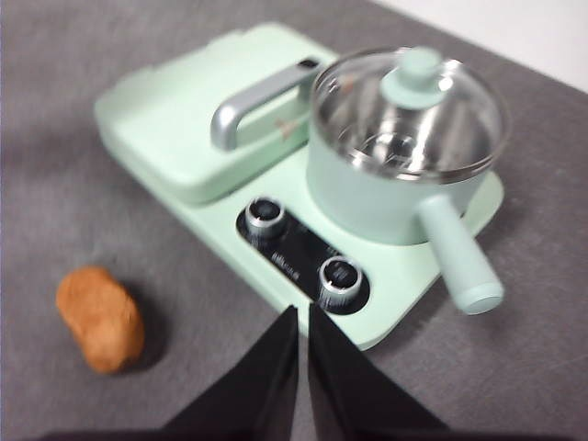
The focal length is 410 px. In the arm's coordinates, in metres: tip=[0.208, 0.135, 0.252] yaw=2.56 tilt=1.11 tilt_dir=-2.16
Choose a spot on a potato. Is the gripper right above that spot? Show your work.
Potato: pixel (99, 318)
Spot straight below the gripper: below the image
Offset right in the image ≈ -0.149 m
Offset up in the image ≈ 0.094 m
Image right, in the arm's axes = (cos(yaw), sin(yaw)) = (cos(2.56), sin(2.56)) = (-0.836, 0.549)
Image up, in the arm's axes = (-sin(yaw), cos(yaw)) = (-0.549, -0.836)
Move = offset right * image right + offset up * image up = -0.149 * (-0.836, 0.549) + 0.094 * (-0.549, -0.836) = (0.073, -0.160) m
New position = tip + move = (0.208, 0.135) + (0.073, -0.160) = (0.281, -0.025) m
Distance to move = sqrt(0.073^2 + (-0.160)^2) = 0.176 m
Lined up (within 0.02 m)? 0.176 >= 0.02, so no
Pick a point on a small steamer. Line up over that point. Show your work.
Small steamer: pixel (394, 175)
Spot straight below the gripper: below the image
Offset right in the image ≈ 0.067 m
Offset up in the image ≈ 0.162 m
Image right, in the arm's axes = (cos(yaw), sin(yaw)) = (cos(2.56), sin(2.56)) = (-0.836, 0.549)
Image up, in the arm's axes = (-sin(yaw), cos(yaw)) = (-0.549, -0.836)
Move = offset right * image right + offset up * image up = 0.067 * (-0.836, 0.549) + 0.162 * (-0.549, -0.836) = (-0.145, -0.099) m
New position = tip + move = (0.208, 0.135) + (-0.145, -0.099) = (0.063, 0.036) m
Distance to move = sqrt((-0.145)^2 + (-0.099)^2) = 0.176 m
Lined up to begin with (within 0.02 m)? 0.176 >= 0.02, so no
